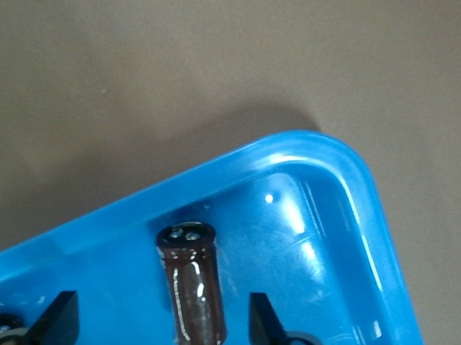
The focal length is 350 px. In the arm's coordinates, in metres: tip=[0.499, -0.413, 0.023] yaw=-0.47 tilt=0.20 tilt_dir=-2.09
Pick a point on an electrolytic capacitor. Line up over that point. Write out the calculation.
Electrolytic capacitor: pixel (192, 294)
Where the gripper would land: (166, 282)
Error right in the image ≈ 0.015 m
Error up in the image ≈ 0.011 m (measured parallel to the ground, though from here the point appears below the landing spot)
Image right, in the arm's axes = (cos(yaw), sin(yaw)) = (cos(-0.47), sin(-0.47)) = (0.892, -0.453)
Image up, in the arm's axes = (-sin(yaw), cos(yaw)) = (0.453, 0.892)
Move = error right * image right + error up * image up = 0.015 * (0.892, -0.453) + 0.011 * (0.453, 0.892) = (0.018, 0.003) m
New position = tip + move = (0.499, -0.413) + (0.018, 0.003) = (0.517, -0.410) m
Distance to move = sqrt(0.018^2 + 0.003^2) = 0.018 m
Lined up before the move (within 0.02 m)? 0.018 < 0.02, so yes
